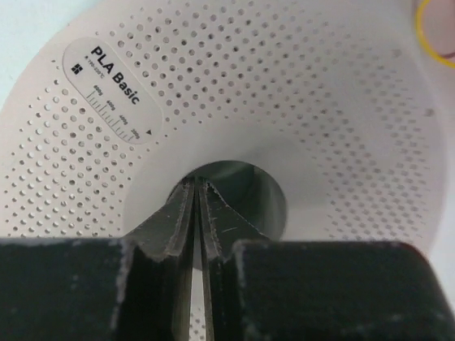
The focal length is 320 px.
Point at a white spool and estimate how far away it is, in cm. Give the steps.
Position in the image: (253, 66)
Endpoints: (8, 98), (435, 113)
Size in pixels = sqrt((435 - 8)^2 + (113 - 98)^2) = 427 px
Real size ≈ 17.1 cm
Distance from the camera = focal length * real size / size in pixels = 320 * 17.1 / 427 = 12.8 cm
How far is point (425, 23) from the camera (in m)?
0.187
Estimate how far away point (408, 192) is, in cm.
14.0
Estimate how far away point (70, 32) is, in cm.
11.5
